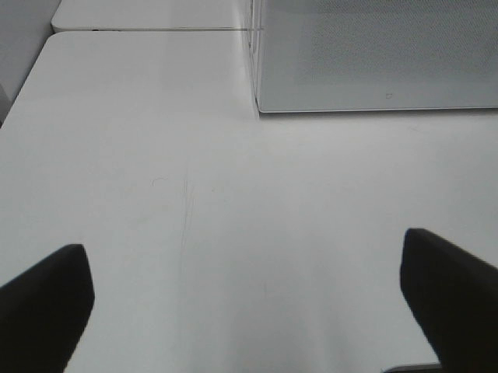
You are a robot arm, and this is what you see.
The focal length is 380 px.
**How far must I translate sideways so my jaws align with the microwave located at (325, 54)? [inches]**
Seen from the wrist camera, the microwave is offset from the fingertips by 4.0 in right.

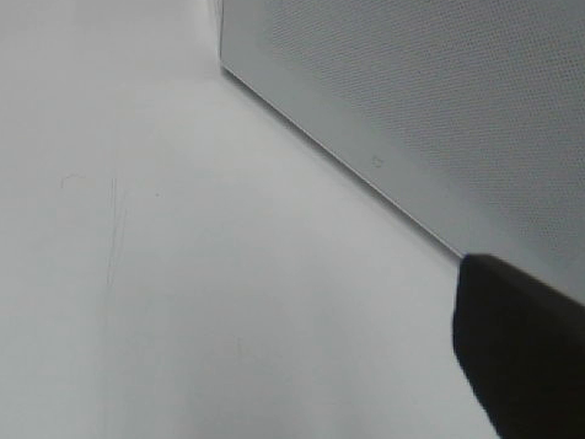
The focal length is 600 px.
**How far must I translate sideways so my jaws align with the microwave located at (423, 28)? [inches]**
Seen from the wrist camera, the microwave is offset from the fingertips by 5.0 in right.

